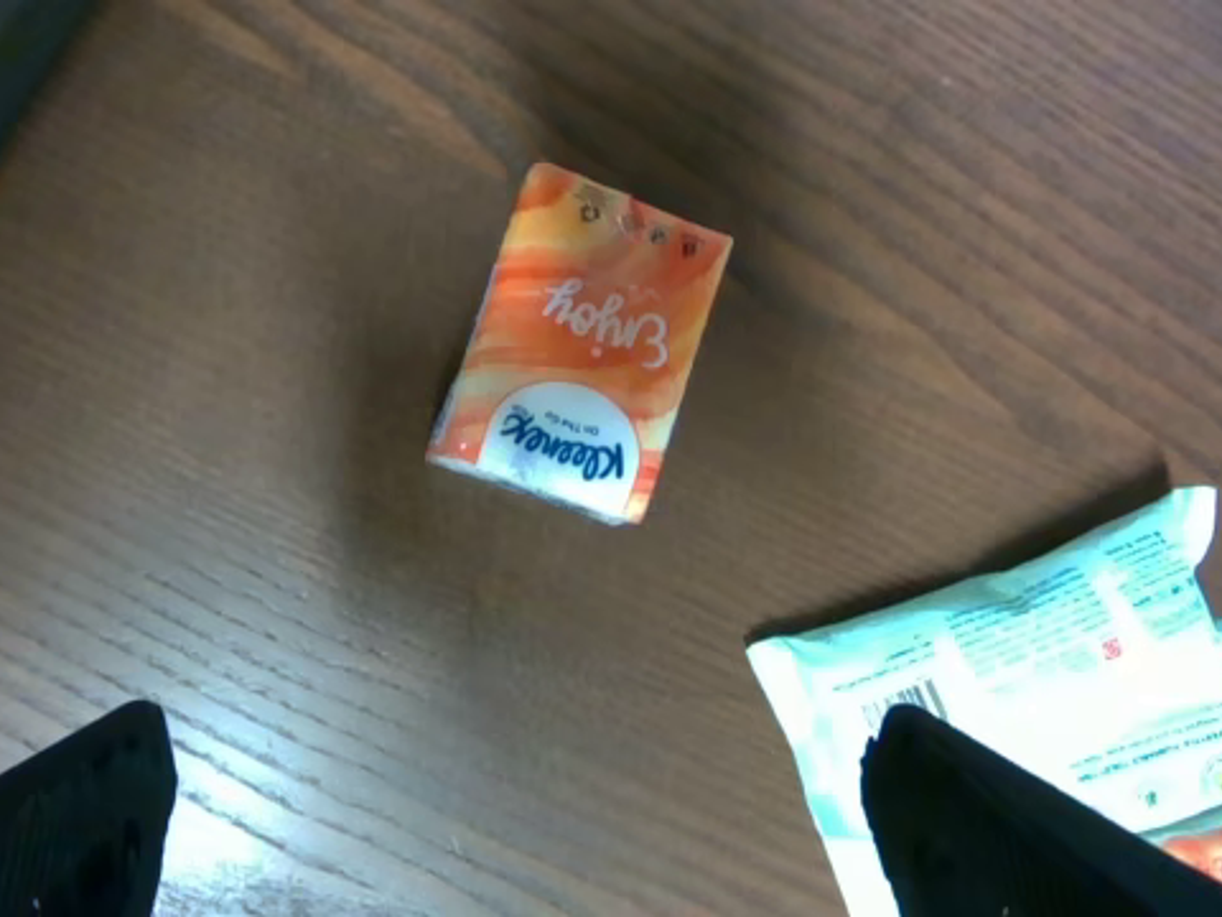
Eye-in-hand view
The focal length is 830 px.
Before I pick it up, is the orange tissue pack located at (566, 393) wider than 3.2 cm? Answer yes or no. yes
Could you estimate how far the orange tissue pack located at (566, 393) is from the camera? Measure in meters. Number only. 0.191
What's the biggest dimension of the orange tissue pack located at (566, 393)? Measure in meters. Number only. 0.074
